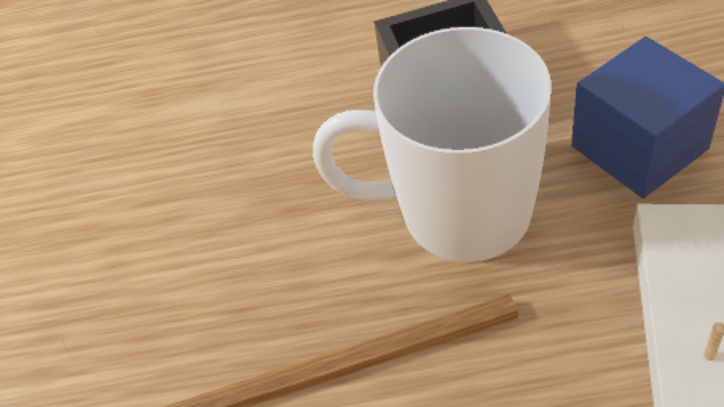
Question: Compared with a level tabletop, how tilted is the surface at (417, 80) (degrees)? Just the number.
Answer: 88

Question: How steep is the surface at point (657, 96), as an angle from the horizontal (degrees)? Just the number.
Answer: 0

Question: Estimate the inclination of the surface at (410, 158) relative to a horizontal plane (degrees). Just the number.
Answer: 89

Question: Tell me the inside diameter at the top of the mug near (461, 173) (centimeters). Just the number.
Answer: 7.9

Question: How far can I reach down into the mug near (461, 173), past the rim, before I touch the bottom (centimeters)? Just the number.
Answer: 9.5

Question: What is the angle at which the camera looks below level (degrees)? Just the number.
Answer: 52

